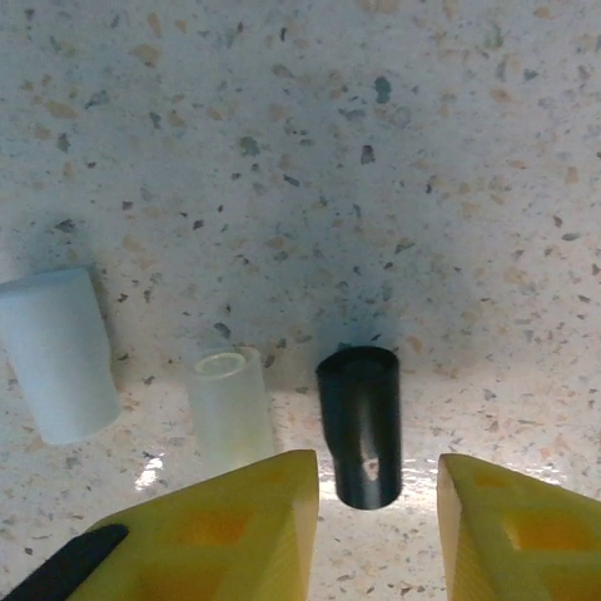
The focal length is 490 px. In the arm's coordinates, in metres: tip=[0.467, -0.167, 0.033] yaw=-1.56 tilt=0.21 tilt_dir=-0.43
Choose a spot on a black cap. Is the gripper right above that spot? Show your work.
Black cap: pixel (361, 427)
Where the gripper would land: (376, 473)
Gap right in the picture ≈ -0.003 m
Gap up in the picture ≈ 0.011 m
Picture right, in the arm's axes = (cos(yaw), sin(yaw)) = (cos(-1.56), sin(-1.56)) = (0.011, -1.000)
Picture up, in the arm's axes = (-sin(yaw), cos(yaw)) = (1.000, 0.011)
Move = gap right * picture right + gap up * picture up = -0.003 * (0.011, -1.000) + 0.011 * (1.000, 0.011) = (0.011, 0.003) m
Goal = tip + move = (0.467, -0.167) + (0.011, 0.003) = (0.478, -0.164) m
Distance to move = sqrt(0.011^2 + 0.003^2) = 0.011 m
Lined up (within 0.02 m)? 0.011 < 0.02, so yes
